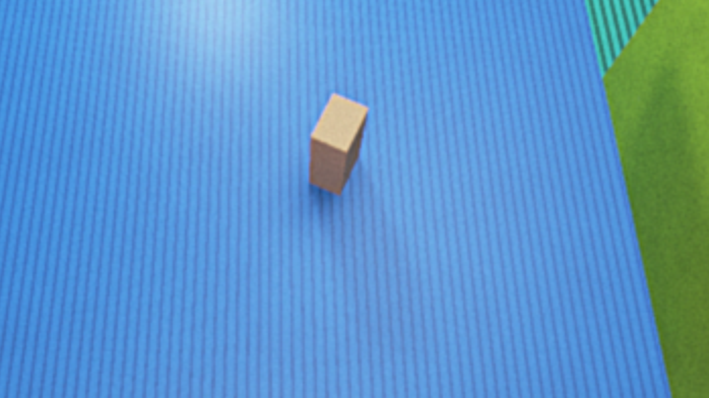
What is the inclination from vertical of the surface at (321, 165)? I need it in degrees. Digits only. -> 0
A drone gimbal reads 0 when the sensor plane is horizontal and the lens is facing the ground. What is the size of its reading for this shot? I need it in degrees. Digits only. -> 22
